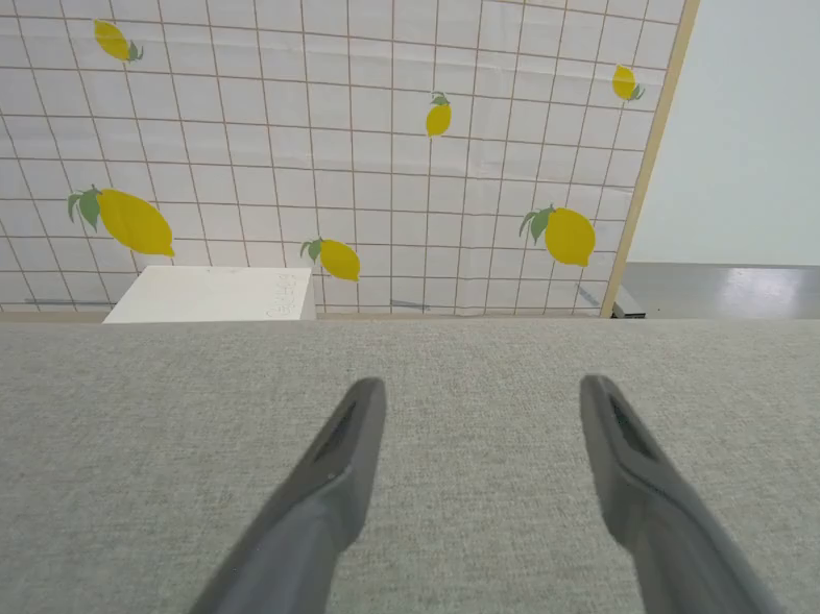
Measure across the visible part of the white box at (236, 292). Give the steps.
Real span ≈ 23.2 cm
Opposite edges: (124, 294), (311, 291)
Apparent span = sqrt((311 - 124)^2 + (294 - 291)^2) = 187 px
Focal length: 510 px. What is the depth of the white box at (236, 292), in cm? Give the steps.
Depth = focal length * real span / apparent span = 510 * 23.2 / 187 = 63.3 cm
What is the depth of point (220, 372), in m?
0.20
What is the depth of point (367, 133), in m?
0.64
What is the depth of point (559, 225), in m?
0.75
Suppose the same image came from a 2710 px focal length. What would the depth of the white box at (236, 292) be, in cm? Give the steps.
Depth = focal length * real span / apparent span = 2710 * 23.2 / 187 = 336.2 cm
